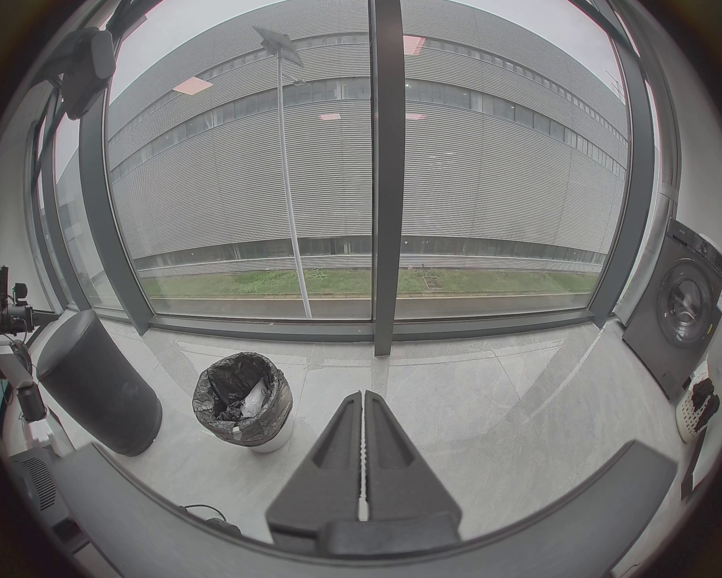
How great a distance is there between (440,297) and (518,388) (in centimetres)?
48.7

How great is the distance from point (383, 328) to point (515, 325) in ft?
2.251

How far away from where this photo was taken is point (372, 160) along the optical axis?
0.563 m

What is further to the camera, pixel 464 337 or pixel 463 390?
pixel 464 337

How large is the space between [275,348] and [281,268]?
0.353m

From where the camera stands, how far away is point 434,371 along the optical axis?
27.26 inches

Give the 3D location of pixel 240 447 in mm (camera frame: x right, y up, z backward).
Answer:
(-367, -484, -440)

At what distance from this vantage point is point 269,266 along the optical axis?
76.2cm

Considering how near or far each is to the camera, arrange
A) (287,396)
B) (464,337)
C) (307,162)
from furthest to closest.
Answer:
(464,337)
(307,162)
(287,396)

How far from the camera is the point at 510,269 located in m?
0.738

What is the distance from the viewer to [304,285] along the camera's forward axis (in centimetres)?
80.3

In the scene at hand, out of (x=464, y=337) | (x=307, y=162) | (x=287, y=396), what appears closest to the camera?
(x=287, y=396)

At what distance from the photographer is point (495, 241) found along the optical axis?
680 mm

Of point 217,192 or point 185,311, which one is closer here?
point 217,192

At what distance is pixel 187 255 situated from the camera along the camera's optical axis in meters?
0.732

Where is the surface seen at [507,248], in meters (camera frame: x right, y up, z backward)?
(0.607, 0.168, -0.691)

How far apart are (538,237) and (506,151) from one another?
0.398 meters

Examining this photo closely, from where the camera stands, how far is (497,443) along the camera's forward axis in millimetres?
429

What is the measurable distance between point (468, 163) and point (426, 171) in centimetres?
15.2

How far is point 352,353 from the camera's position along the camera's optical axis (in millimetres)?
783

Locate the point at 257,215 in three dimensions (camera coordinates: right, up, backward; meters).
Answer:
(-0.388, 0.276, -0.659)

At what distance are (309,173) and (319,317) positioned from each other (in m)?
0.592
